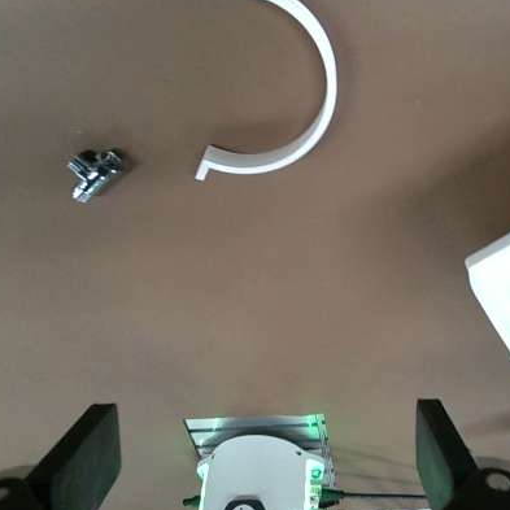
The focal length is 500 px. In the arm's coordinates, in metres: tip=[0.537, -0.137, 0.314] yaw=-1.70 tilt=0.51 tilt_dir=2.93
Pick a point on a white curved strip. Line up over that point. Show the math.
White curved strip: at (218, 158)
Spot straight below the gripper: (305, 87)
Error right in the image ≈ -0.078 m
Error up in the image ≈ -0.061 m
Image right, in the arm's axes = (cos(yaw), sin(yaw)) = (cos(-1.70), sin(-1.70)) = (-0.129, -0.992)
Image up, in the arm's axes = (-sin(yaw), cos(yaw)) = (0.992, -0.129)
Move = error right · image right + error up · image up = -0.078 · (-0.129, -0.992) + (-0.061) · (0.992, -0.129) = (-0.050, 0.085) m
Target = tip + move = (0.537, -0.137) + (-0.050, 0.085) = (0.487, -0.052) m
Distance to move = √((-0.050)² + 0.085²) = 0.099 m
Already lined up (within 0.02 m)? 0.099 ≥ 0.02, so no
